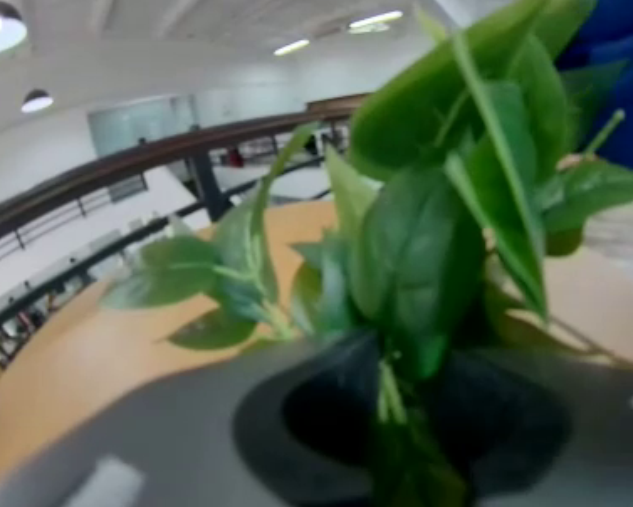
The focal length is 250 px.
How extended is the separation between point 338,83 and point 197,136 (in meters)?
4.939

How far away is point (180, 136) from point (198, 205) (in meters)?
0.235

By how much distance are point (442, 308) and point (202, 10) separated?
535.7cm

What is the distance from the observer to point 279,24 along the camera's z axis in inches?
150.44

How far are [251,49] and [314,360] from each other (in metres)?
6.454

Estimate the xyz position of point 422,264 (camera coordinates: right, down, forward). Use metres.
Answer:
(0.038, 0.005, 0.088)

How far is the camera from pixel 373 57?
3.891 meters

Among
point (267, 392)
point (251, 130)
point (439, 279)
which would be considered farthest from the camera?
point (251, 130)

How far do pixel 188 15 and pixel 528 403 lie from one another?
5.585 meters

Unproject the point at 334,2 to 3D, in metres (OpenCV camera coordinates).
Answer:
(-0.001, -4.092, 3.001)

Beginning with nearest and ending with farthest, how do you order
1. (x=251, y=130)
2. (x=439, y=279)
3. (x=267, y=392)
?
(x=267, y=392)
(x=439, y=279)
(x=251, y=130)

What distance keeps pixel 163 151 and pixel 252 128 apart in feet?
1.042

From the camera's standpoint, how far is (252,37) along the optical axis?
4.366m

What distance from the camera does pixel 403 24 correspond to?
3.261 metres

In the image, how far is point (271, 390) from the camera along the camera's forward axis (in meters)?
0.062

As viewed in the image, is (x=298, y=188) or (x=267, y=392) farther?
(x=298, y=188)

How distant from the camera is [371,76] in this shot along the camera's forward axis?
4093 millimetres

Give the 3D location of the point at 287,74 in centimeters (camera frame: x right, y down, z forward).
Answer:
(-86.6, -393.1, 496.2)

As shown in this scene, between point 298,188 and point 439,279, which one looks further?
point 298,188

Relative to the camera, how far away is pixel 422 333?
92 mm

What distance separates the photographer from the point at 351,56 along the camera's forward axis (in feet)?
13.383

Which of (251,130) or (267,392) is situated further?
(251,130)

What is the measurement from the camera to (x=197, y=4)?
286.7 cm
